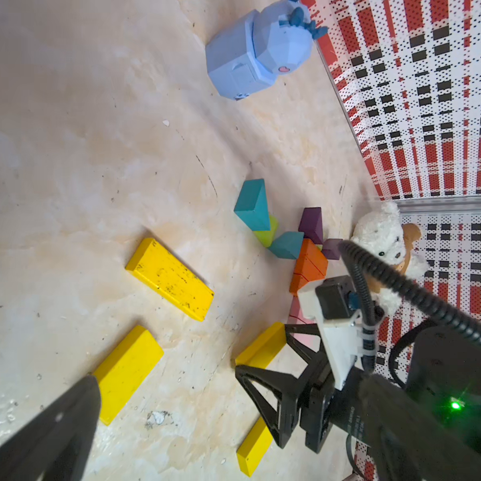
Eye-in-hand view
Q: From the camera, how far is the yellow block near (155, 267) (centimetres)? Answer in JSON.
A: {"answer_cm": 22.2}
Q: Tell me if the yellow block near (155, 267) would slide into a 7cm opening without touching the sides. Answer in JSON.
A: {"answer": true}
